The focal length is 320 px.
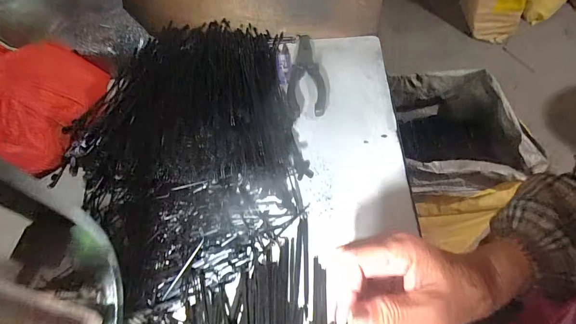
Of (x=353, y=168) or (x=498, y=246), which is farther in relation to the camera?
(x=353, y=168)

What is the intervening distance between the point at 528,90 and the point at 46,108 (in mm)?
2251

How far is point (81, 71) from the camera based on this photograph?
1.498ft

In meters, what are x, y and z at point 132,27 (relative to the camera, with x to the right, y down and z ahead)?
(-0.233, -0.200, 0.474)

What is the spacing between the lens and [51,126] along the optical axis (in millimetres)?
407

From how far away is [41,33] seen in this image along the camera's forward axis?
45.0 cm

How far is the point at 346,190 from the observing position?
1.131 ft

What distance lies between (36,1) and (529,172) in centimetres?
85.3

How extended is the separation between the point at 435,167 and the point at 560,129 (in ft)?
4.560

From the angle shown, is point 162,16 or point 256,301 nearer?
point 256,301

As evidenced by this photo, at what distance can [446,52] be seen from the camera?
176.1 cm

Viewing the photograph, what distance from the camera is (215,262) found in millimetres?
304

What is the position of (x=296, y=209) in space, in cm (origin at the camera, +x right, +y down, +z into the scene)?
(0.9, 5.0, 33.6)

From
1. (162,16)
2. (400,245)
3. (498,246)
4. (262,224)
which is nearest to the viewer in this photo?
(400,245)

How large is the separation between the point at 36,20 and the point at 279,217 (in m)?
0.444

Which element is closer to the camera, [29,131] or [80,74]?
[29,131]

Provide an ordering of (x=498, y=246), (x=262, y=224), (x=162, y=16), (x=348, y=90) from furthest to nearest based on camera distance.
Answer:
(x=162, y=16) > (x=348, y=90) > (x=262, y=224) > (x=498, y=246)

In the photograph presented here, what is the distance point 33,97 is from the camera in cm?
40.2

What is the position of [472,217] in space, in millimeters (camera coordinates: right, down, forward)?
(442, 133, 760)

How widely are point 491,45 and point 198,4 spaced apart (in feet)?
6.023

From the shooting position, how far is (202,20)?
1.684 feet

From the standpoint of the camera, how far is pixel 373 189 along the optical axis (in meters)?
0.342

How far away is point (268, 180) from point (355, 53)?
0.855 ft
